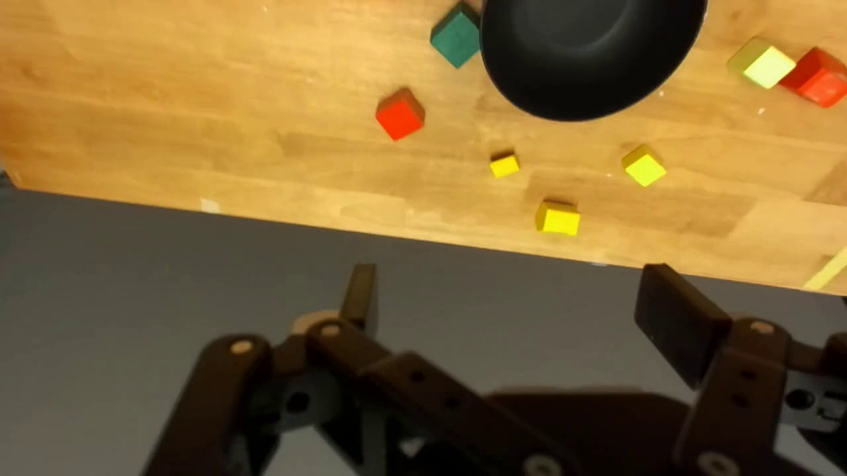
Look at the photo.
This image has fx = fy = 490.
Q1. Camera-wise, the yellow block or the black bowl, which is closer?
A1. The black bowl is in front.

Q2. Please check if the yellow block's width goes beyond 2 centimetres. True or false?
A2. true

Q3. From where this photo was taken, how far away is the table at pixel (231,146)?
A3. The depth is 56.6 centimetres.

